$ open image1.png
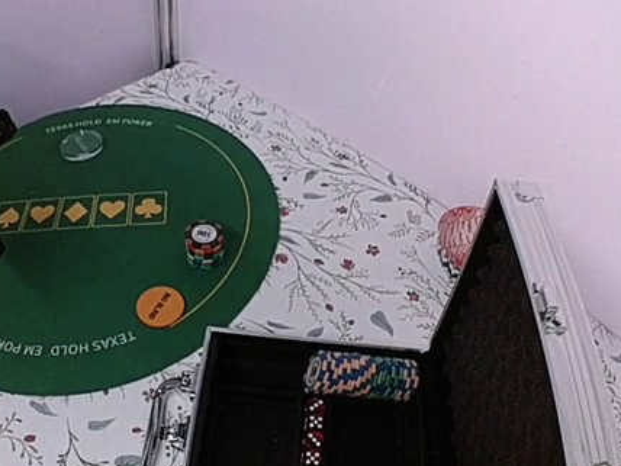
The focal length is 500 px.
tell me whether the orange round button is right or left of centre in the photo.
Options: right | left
left
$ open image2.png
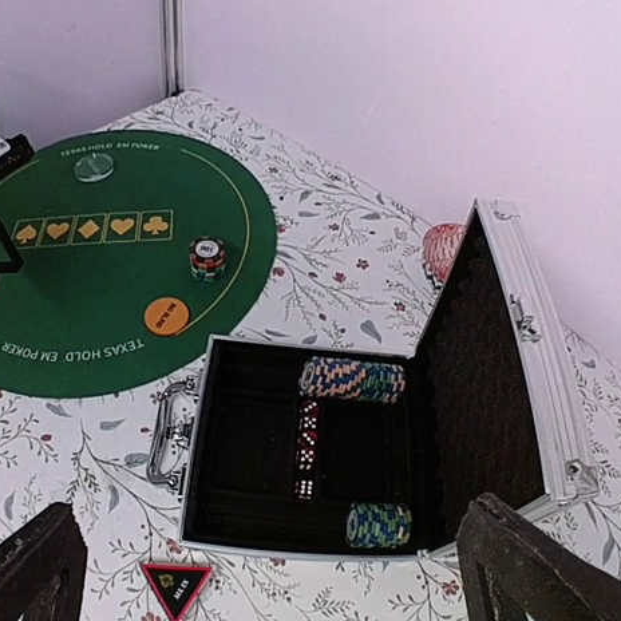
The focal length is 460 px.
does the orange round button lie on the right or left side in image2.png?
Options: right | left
left
